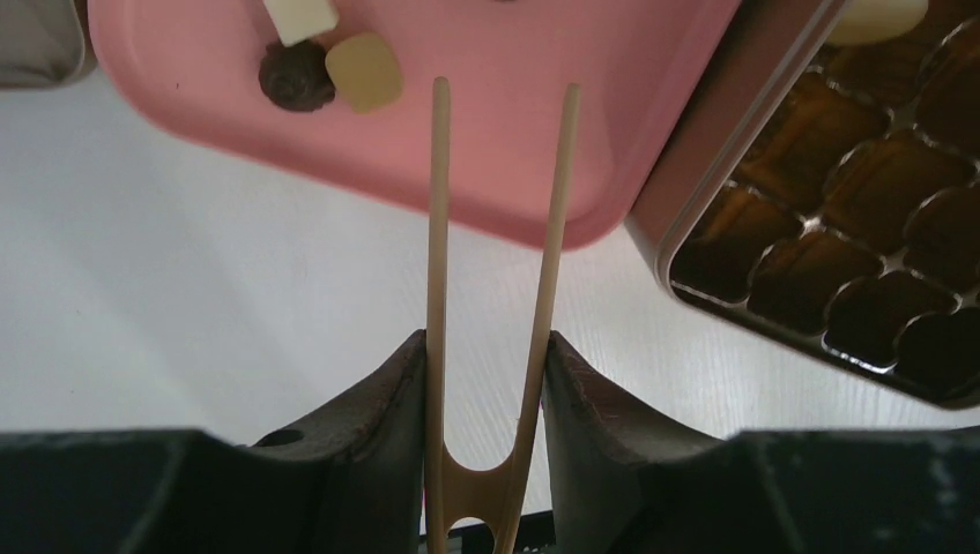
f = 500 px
- required jaw opening for the chocolate located at (294,77) (millimeters): 25
- Euclidean distance the pink tray located at (178,46) to the white block located at (294,22) (millimeters): 55
- the chocolate located at (294,77) observed depth (millimeters): 185
- the pink tray depth value (millimeters): 193
